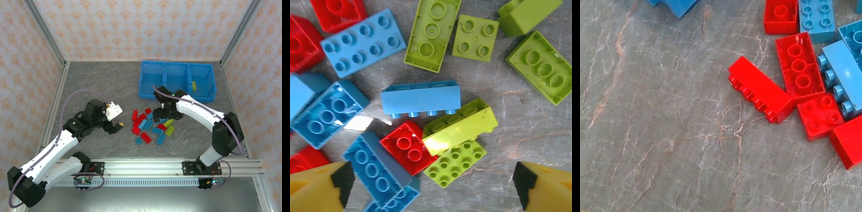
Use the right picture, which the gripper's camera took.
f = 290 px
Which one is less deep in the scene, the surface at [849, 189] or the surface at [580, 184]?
surface at [849, 189]

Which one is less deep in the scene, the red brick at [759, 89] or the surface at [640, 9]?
red brick at [759, 89]

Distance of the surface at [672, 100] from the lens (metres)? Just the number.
0.305

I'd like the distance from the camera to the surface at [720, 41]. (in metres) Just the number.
0.316

